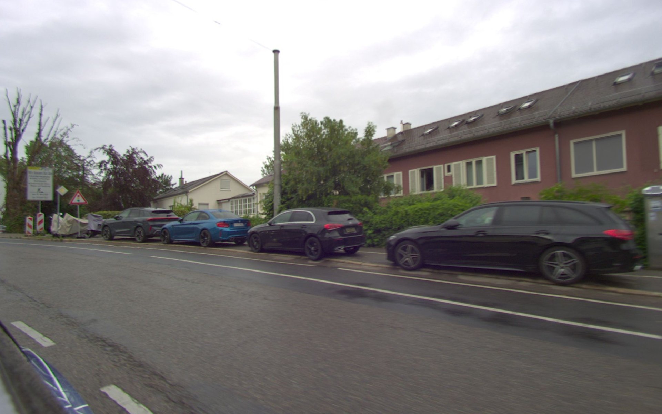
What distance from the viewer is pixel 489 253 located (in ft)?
21.5

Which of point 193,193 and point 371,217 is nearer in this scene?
point 371,217

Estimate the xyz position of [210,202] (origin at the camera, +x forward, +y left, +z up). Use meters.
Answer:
(40.19, 13.53, 0.35)

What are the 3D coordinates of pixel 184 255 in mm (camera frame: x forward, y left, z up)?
(11680, 4797, -1647)

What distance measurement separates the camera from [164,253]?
1250cm

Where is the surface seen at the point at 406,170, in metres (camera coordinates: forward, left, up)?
(20.77, -4.85, 2.09)

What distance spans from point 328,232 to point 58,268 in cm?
736

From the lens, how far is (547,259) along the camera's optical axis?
19.5 feet

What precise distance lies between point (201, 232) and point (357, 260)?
685 cm

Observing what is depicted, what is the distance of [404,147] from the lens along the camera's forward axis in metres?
21.0

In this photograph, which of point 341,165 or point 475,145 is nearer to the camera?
point 341,165

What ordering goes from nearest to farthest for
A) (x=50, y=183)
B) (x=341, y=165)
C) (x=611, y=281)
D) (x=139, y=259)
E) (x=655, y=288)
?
(x=655, y=288) < (x=611, y=281) < (x=139, y=259) < (x=341, y=165) < (x=50, y=183)

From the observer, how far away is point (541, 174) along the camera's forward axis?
17777 mm

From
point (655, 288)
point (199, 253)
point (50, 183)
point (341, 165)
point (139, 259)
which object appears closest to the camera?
point (655, 288)

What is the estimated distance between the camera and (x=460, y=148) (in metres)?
18.0

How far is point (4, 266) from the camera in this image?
9777 millimetres

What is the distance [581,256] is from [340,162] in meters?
9.49

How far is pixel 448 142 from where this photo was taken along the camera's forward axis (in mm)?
18035

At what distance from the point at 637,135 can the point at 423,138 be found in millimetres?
10790

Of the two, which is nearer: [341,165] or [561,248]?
[561,248]

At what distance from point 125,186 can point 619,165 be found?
47.4 m

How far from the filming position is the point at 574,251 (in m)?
5.76

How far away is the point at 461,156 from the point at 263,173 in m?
31.3
